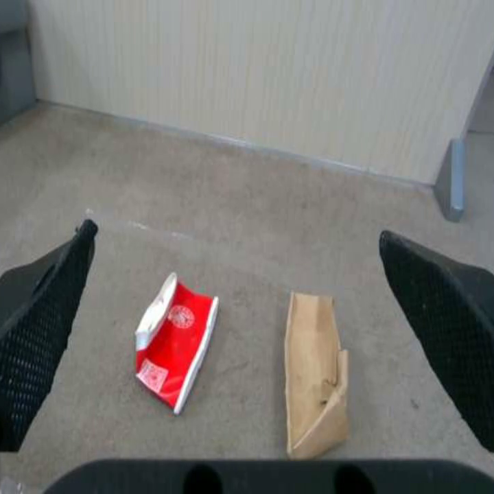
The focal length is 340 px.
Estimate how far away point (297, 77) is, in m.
0.907
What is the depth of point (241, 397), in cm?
45.3
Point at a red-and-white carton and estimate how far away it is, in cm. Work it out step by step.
Position in the image: (178, 344)
Edge pixels: (150, 390), (193, 291)
Span in pixels = sqrt((193 - 150)**2 + (390 - 291)**2) = 108 px
Physical span ~ 14.9 cm
Distance = focal length * physical span / span in pixels = 340 * 14.9 / 108 = 46.9 cm
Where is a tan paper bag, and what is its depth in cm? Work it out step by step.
Position in the image: (312, 374)
Edge pixels: (285, 375), (348, 375)
Span in pixels = 348 - 285 = 63 px
Physical span ~ 7.9 cm
Distance = focal length * physical span / span in pixels = 340 * 7.9 / 63 = 42.6 cm
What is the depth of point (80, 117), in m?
1.041
